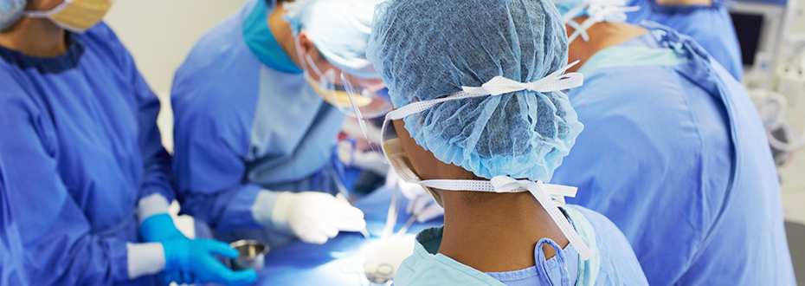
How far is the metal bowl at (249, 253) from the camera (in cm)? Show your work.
Edge pixels: (231, 246), (267, 246)
True size ≈ 12.2 cm
Size in the image = 267 − 231 = 36 px
Focal length ≈ 510 px
Depth = focal length × true size / size in the image = 510 × 12.2 / 36 = 172.8 cm
